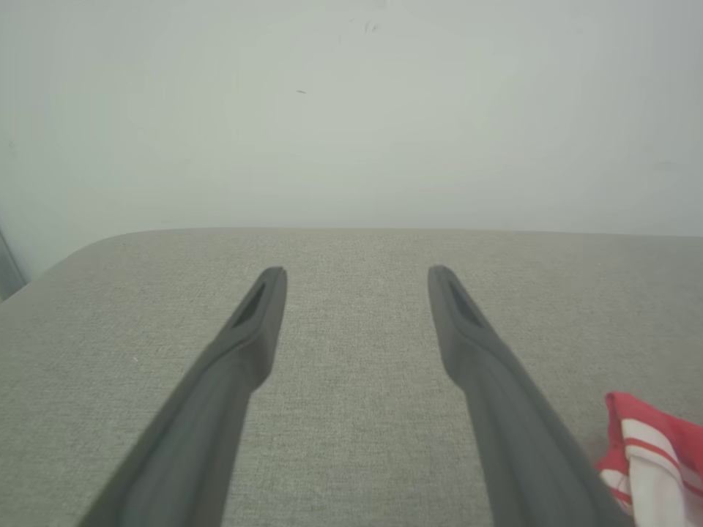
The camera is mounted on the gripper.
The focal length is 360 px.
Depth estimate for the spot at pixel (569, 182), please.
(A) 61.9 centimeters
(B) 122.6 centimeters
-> A
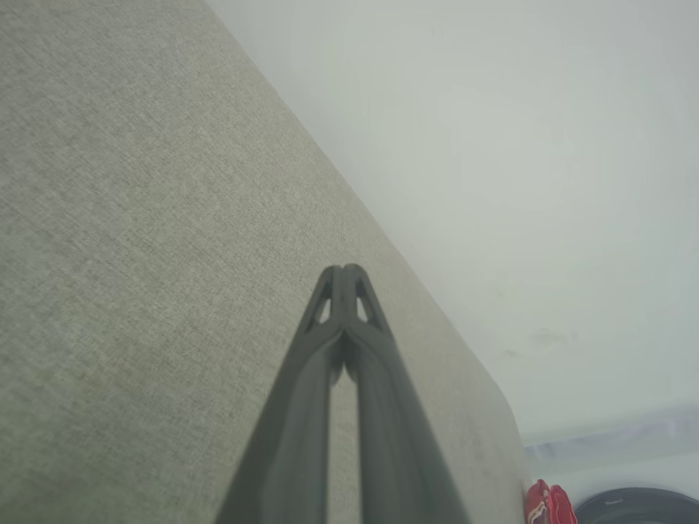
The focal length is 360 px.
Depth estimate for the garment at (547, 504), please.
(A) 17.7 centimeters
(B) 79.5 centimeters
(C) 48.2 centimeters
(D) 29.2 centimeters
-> C
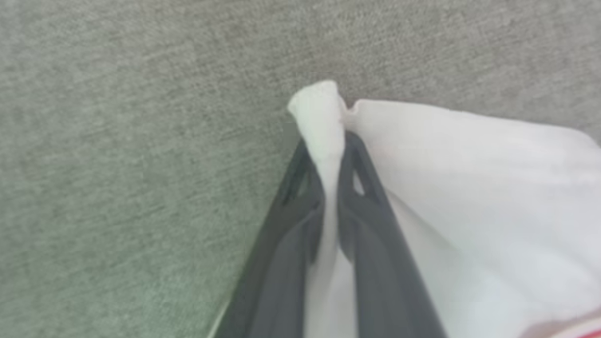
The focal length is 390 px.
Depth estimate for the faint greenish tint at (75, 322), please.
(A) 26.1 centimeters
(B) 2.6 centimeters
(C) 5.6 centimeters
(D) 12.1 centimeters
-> D
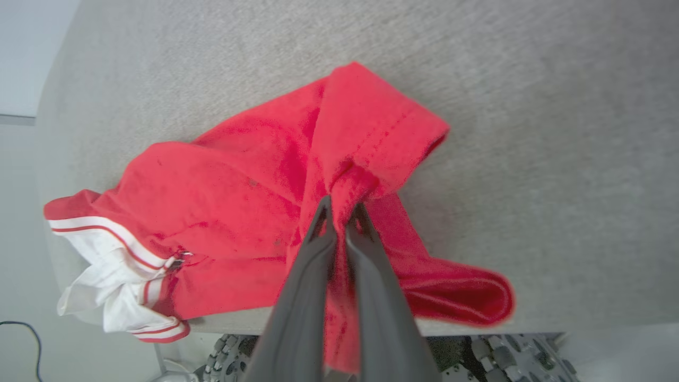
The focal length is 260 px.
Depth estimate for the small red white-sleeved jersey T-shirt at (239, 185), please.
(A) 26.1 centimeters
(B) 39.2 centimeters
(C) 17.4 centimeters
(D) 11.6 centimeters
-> C
